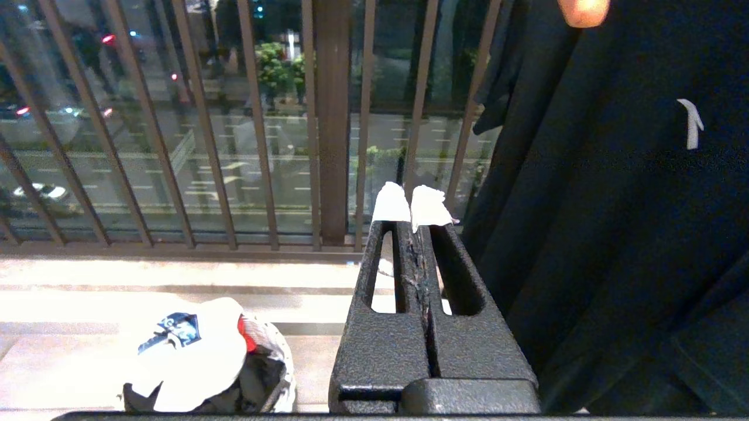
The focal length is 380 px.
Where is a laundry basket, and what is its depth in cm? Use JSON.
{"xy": [281, 365], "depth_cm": 85.0}
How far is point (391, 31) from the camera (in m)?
0.772
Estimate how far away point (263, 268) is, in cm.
112.8
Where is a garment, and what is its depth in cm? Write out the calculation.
Location: (191, 354)
Opposite edges: (158, 322), (229, 386)
Size in pixels = sqrt((229 - 158)^2 + (386 - 322)^2) = 96 px
Physical size ≈ 19.9 cm
Distance from the camera = focal length * physical size / size in pixels = 380 * 19.9 / 96 = 78.8 cm
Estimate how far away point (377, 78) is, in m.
0.834
